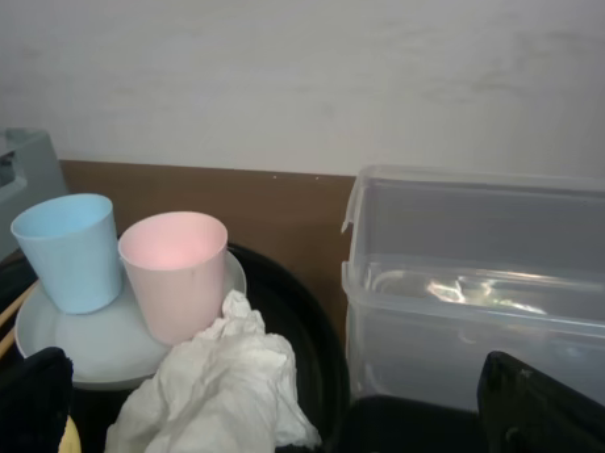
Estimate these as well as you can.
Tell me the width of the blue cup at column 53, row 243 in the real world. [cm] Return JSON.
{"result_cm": 6.8}

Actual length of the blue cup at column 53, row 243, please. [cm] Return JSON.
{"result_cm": 10.0}

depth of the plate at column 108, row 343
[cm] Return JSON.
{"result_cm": 33.7}

